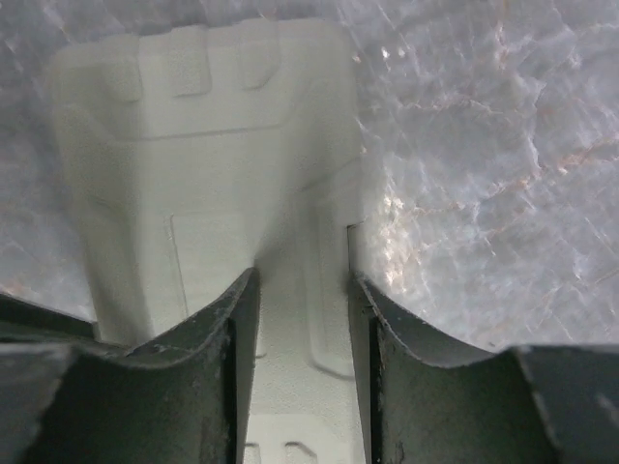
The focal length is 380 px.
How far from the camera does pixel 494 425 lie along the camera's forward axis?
4.0 cm

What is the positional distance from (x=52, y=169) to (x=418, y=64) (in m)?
0.19

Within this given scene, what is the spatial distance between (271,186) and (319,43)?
5.4 centimetres

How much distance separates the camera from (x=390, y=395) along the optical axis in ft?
0.24

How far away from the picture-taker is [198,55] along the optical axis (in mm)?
137

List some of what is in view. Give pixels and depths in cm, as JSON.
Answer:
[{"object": "case lid", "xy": [203, 145], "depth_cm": 14.1}]

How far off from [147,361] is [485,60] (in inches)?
7.27

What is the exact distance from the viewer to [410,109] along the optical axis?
0.18 metres

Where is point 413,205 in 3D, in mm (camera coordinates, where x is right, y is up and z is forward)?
(53, 14, 190)

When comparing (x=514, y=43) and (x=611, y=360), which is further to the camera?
(x=514, y=43)

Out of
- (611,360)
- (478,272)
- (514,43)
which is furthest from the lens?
(478,272)

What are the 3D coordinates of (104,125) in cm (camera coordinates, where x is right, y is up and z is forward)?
(-7.8, 4.2, 14.5)

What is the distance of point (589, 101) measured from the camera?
0.17 m

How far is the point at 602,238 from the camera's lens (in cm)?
18.9

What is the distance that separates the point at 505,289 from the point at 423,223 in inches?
2.24

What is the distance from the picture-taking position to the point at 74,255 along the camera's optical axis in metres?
0.20

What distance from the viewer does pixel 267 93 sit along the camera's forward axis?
0.450ft
